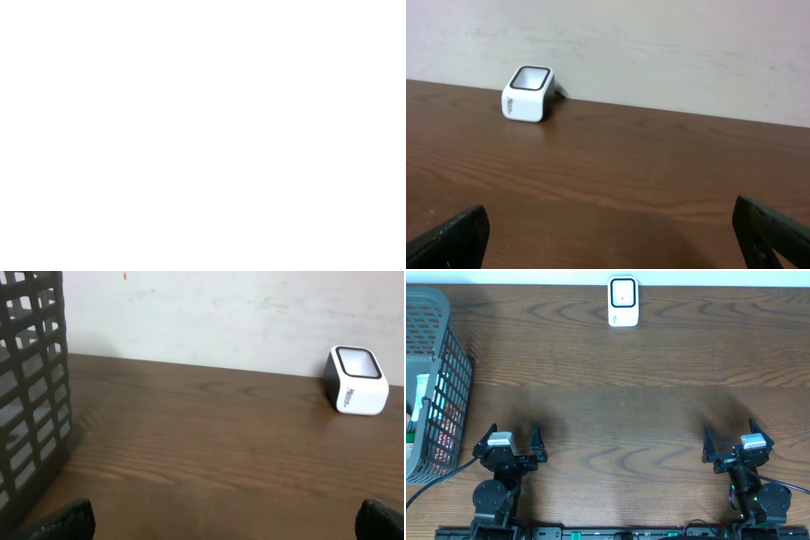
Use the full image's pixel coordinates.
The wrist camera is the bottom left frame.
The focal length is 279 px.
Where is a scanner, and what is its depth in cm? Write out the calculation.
Position in the image: (357, 380)
Endpoints: (322, 377), (387, 383)
Span in pixels = √((387 - 322)² + (383 - 377)²) = 65 px
True span ≈ 11.7 cm
Depth = focal length · true span / span in pixels = 279 · 11.7 / 65 = 50.2 cm
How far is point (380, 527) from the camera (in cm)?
8.0
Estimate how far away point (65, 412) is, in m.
0.29
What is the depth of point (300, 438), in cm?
41.5
